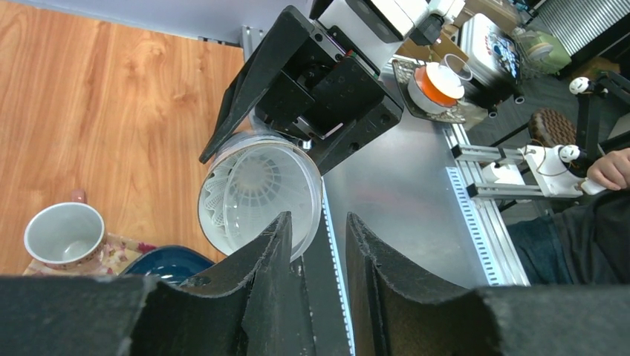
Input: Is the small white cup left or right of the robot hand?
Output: left
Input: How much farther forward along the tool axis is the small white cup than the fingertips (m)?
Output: about 0.106 m
